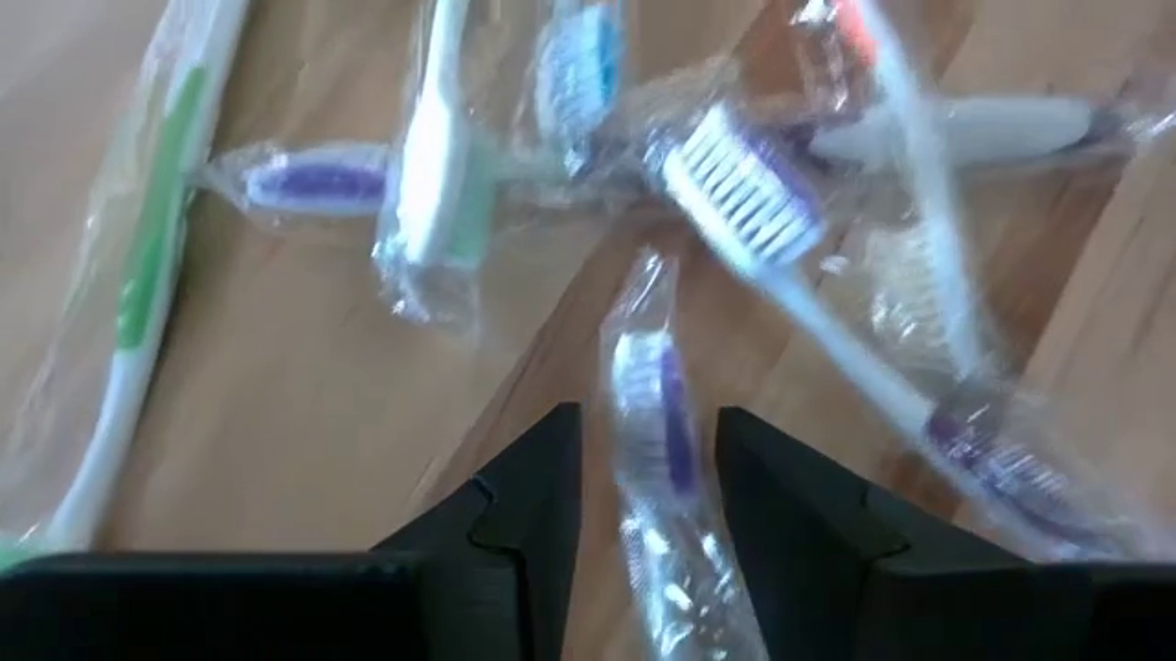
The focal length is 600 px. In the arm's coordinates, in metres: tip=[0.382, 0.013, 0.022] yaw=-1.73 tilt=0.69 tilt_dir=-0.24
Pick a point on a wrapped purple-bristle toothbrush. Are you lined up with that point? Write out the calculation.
Wrapped purple-bristle toothbrush: at (656, 426)
Spot straight below the gripper: (644, 441)
Gap right in the picture ≈ 0.002 m
Gap up in the picture ≈ 0.002 m
Picture right, in the arm's axes = (cos(yaw), sin(yaw)) = (cos(-1.73), sin(-1.73)) = (-0.159, -0.987)
Picture up, in the arm's axes = (-sin(yaw), cos(yaw)) = (0.987, -0.159)
Move = gap right * picture right + gap up * picture up = 0.002 * (-0.159, -0.987) + 0.002 * (0.987, -0.159) = (0.002, -0.002) m
Target = tip + move = (0.382, 0.013) + (0.002, -0.002) = (0.384, 0.011) m
Distance to move = sqrt(0.002^2 + (-0.002)^2) = 0.003 m
Lined up (within 0.02 m)? 0.003 < 0.02, so yes
